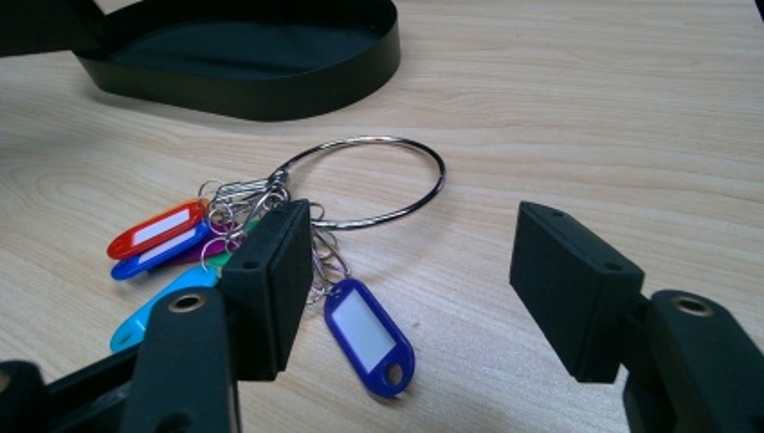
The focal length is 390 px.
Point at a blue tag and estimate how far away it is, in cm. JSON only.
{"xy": [375, 345], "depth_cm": 13.5}
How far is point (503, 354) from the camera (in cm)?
13.6
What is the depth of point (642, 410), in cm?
6.4
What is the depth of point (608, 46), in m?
0.276
